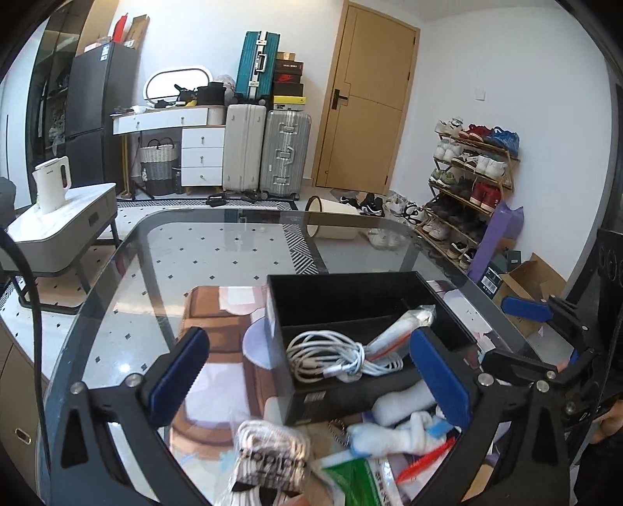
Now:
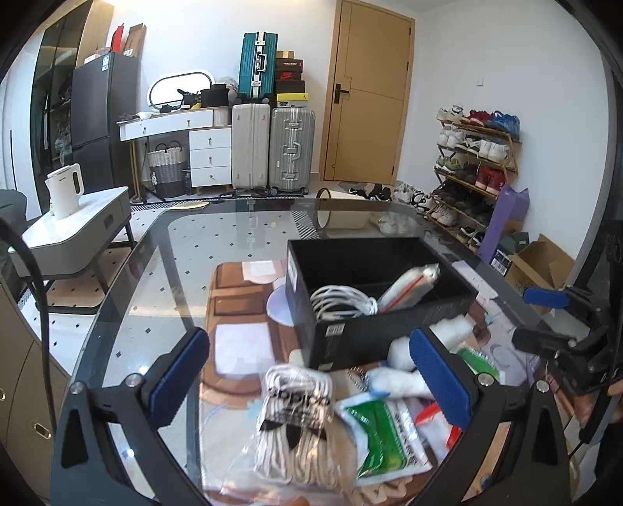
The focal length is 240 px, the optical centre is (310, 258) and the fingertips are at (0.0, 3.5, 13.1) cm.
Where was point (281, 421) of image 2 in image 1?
[254, 483]
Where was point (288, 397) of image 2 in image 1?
[261, 458]
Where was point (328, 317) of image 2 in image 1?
[309, 362]
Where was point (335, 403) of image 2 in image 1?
[312, 462]
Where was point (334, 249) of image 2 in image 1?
[319, 282]
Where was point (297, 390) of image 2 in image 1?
[271, 451]
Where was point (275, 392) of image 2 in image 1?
[247, 454]
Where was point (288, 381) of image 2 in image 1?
[261, 441]
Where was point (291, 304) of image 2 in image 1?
[269, 344]
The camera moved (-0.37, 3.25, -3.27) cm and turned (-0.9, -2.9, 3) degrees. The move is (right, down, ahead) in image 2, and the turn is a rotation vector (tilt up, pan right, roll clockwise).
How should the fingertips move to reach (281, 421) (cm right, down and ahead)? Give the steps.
Match in image 1: (254, 483)
Lens distortion: too large to triangulate
Estimated depth ≈ 13.4 cm
Right of the camera ≈ -2.0 cm
Down from the camera ≈ 11.0 cm
From the fingertips = (right, down, depth) - fingertips = (-2.0, 11.0, 13.4) - (0.0, 3.5, 13.1) = (-2.0, 7.5, 0.3) cm
Between the fingers? no
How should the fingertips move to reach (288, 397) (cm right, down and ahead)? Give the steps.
Match in image 1: (261, 458)
Lens distortion: too large to triangulate
Estimated depth ≈ 15.1 cm
Right of the camera ≈ -1.6 cm
Down from the camera ≈ 9.9 cm
From the fingertips = (right, down, depth) - fingertips = (-1.6, 9.9, 15.1) - (0.0, 3.5, 13.1) = (-1.6, 6.4, 2.0) cm
Between the fingers? no
